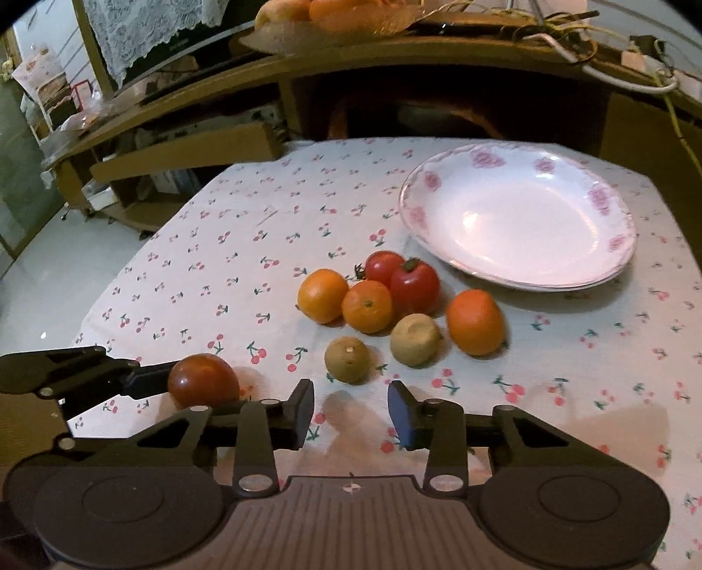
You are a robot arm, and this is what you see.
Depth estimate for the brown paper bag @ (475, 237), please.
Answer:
can't see any brown paper bag
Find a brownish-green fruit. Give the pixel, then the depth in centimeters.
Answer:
(346, 359), 17.0 cm
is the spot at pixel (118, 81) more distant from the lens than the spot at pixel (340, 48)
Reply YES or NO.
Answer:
YES
